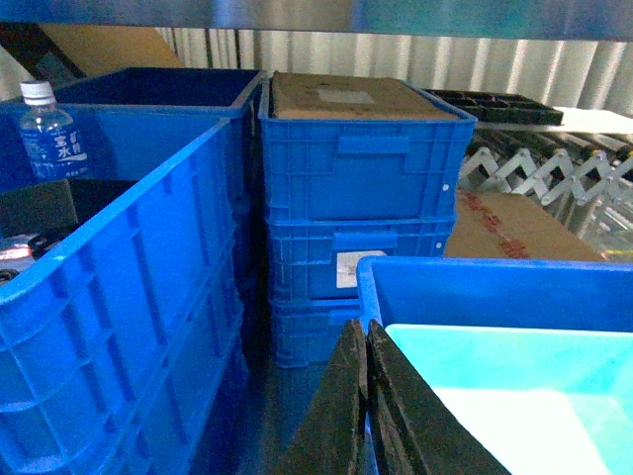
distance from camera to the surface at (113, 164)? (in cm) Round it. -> 58
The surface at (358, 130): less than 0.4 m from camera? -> No
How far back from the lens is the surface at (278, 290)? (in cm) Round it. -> 68
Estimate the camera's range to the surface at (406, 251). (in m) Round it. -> 0.67
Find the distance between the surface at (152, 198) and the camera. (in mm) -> 335
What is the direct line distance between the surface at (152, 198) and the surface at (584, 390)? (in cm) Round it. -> 56
